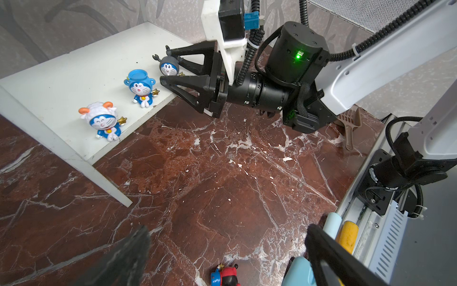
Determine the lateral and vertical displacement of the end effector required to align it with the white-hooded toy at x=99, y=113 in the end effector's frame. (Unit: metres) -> Shift 0.140 metres left and 0.035 metres up.
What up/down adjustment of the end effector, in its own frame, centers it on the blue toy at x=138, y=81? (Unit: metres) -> It's 0.059 metres up in the gripper's frame.
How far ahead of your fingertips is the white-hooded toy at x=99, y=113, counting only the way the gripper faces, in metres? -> Looks like 0.111 metres.
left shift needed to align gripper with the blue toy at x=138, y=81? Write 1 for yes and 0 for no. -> 1
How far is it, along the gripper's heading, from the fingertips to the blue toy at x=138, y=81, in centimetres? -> 16.3 centimetres.
